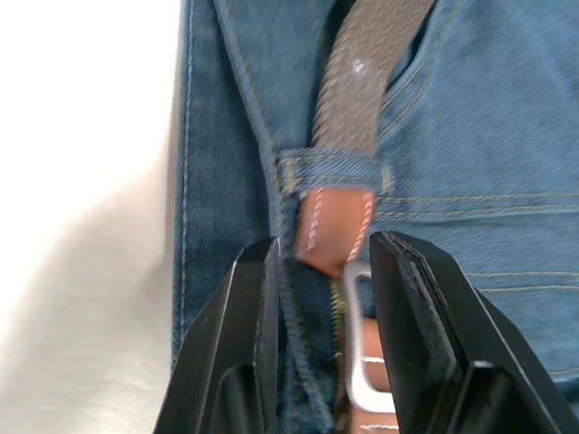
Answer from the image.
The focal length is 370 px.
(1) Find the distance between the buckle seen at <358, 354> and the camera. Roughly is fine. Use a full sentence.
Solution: The distance from the camera to the buckle seen at <358, 354> is 0.10 meters.
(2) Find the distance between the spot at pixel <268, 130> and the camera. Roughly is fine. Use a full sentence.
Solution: The distance from the camera to the spot at pixel <268, 130> is 0.12 meters.
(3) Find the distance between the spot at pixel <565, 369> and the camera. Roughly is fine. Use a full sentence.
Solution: The distance from the camera to the spot at pixel <565, 369> is 0.14 meters.
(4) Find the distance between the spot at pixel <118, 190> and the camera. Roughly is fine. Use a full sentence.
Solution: The distance from the camera to the spot at pixel <118, 190> is 0.12 meters.
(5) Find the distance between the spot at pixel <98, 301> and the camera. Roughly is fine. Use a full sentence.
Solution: The distance from the camera to the spot at pixel <98, 301> is 0.11 meters.
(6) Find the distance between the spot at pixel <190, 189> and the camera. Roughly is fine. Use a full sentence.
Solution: The distance from the camera to the spot at pixel <190, 189> is 0.11 meters.
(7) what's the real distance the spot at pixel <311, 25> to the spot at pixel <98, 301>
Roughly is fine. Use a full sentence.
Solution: Measured point to point, the spot at pixel <311, 25> and the spot at pixel <98, 301> are 0.11 meters apart.
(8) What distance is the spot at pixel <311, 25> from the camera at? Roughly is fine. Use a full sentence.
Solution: Seen from the camera, the spot at pixel <311, 25> lies at a depth of 0.13 meters.
